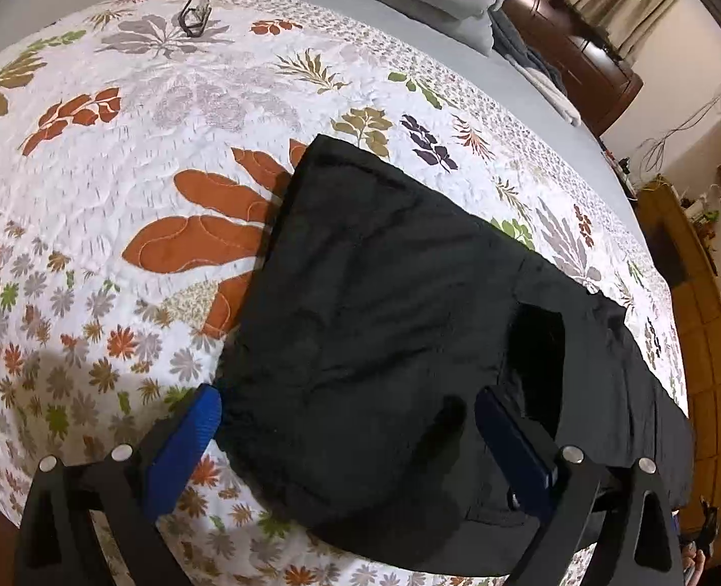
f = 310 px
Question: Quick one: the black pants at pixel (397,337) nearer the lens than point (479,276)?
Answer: yes

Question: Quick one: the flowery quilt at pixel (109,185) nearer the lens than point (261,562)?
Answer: no

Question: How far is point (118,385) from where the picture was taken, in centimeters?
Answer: 8.8 cm

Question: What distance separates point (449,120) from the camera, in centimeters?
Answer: 35.2 cm

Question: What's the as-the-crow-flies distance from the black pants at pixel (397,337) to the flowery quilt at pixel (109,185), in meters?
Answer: 0.159 m

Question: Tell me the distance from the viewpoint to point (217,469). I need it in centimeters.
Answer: 9.5 cm

